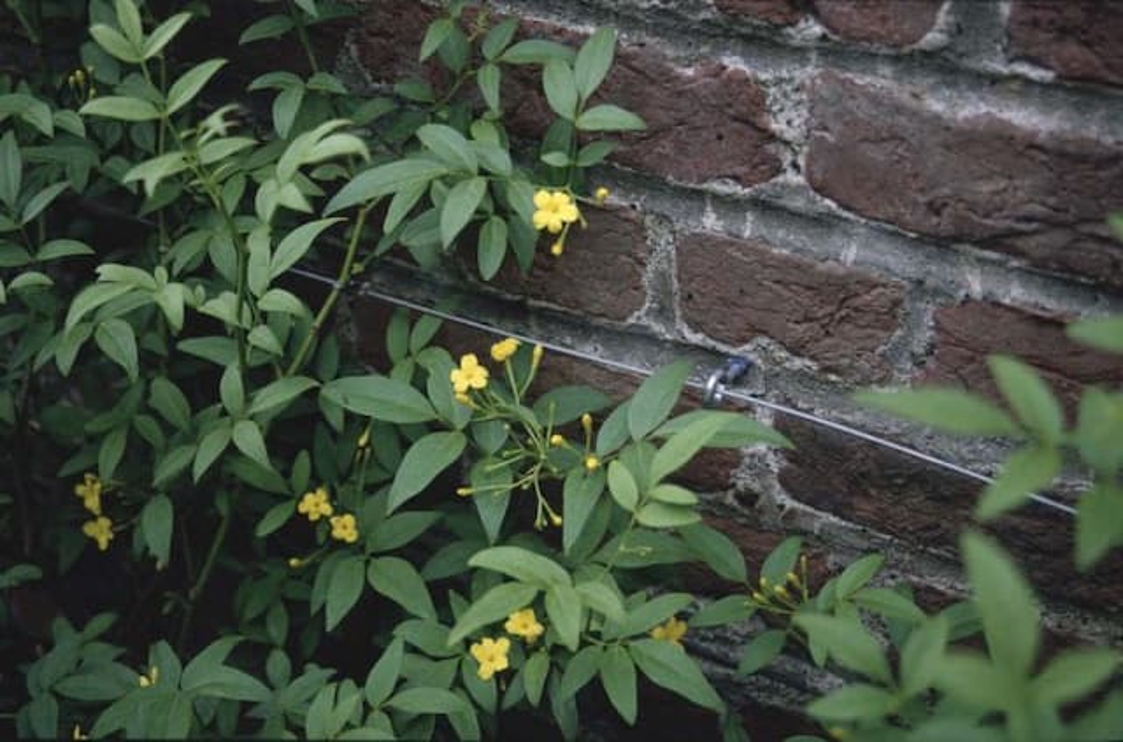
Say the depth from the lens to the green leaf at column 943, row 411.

637 mm

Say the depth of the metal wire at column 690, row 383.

841 mm

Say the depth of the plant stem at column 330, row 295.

883 mm

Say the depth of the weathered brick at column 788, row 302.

801 mm

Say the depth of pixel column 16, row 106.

835 mm

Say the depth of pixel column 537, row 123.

834 mm

